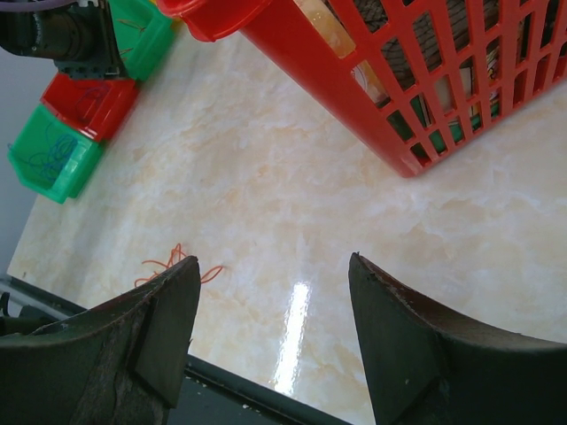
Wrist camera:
**Question:** Estimate how far from the lens pixel x=177, y=175 is. I need it in mm. No need to be exact. Just the number.
**Answer:** 469

**Question:** Which is nearer to us in this shot, pixel x=499, y=95 or pixel x=232, y=220?
**Answer:** pixel x=499, y=95

**Question:** Checking: how far is pixel x=236, y=403 from my camera right now? I need it in mm. No need to be exact. Just the number.
**Answer:** 313

**Question:** If you measured straight from pixel x=91, y=50 to pixel x=499, y=95 with a ruler, what would you get? I need it in mm. No need to be exact. Just the number.
**Answer:** 469

**Question:** Pixel x=91, y=50: how much farther than pixel x=500, y=92? I need it in mm. No need to be exact. Just the number.
**Answer:** 224

**Question:** From the camera, how far is pixel x=194, y=118? I need it in mm. No need to be exact. Just the number.
**Answer:** 491

**Question:** How far is pixel x=500, y=92 located from pixel x=194, y=118? I need it in mm. No need to be exact. Just the number.
**Answer:** 384

**Question:** Pixel x=232, y=220 from pixel x=177, y=175, distance? I need it in mm. No need to be exact. Just the number.
**Answer:** 132

